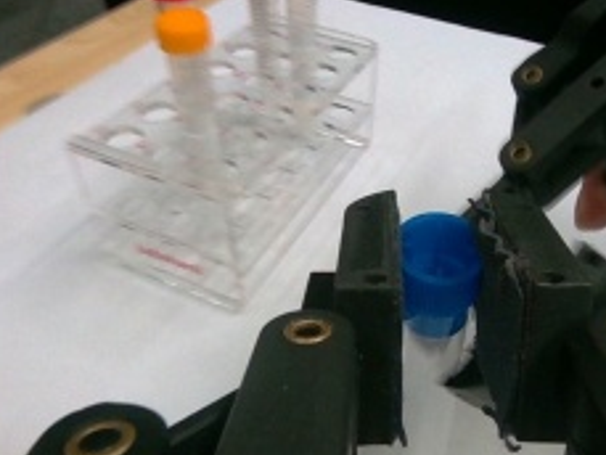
Prompt: Which one is less deep in the scene, the blue cap near (440, 273) or the spot at pixel (310, 223)?
(a) the blue cap near (440, 273)
(b) the spot at pixel (310, 223)
Response: (a) the blue cap near (440, 273)

Prompt: distance camera the spot at pixel (469, 427)
(a) 0.231m
(b) 0.118m
Response: (a) 0.231m

Prompt: Camera-to-spot at pixel (366, 91) range?
(a) 0.276m
(b) 0.421m
Response: (b) 0.421m

Prompt: From this vantage point, how far off is the spot at pixel (350, 197)?
(a) 0.073m
(b) 0.341m
(c) 0.734m
(d) 0.158m
Response: (b) 0.341m

Prompt: Next: the spot at pixel (522, 390) or the spot at pixel (387, 41), which is closer to the camera?
(a) the spot at pixel (387, 41)
(b) the spot at pixel (522, 390)
Response: (b) the spot at pixel (522, 390)

Prompt: Please tell me the depth of the spot at pixel (355, 369) as seen from the camera.
(a) 0.018m
(b) 0.067m
(c) 0.028m
(d) 0.043m
Response: (b) 0.067m

